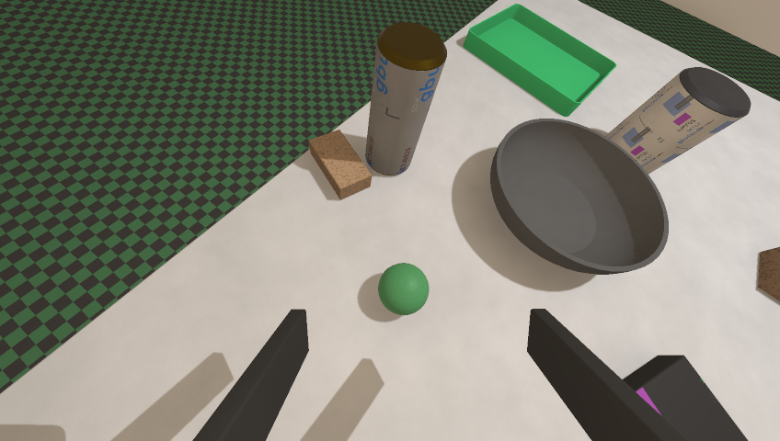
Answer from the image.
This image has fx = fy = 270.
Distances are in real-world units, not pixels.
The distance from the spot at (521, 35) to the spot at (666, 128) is 0.297 meters.
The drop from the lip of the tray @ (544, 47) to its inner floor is 0.023 meters.
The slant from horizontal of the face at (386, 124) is 90°.
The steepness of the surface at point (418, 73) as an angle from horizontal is 88°.
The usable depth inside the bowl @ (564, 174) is 0.048 meters.
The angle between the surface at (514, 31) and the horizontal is 0°.
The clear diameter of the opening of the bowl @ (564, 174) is 0.169 meters.
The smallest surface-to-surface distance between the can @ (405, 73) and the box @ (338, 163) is 0.012 meters.
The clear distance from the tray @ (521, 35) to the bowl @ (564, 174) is 0.092 meters.
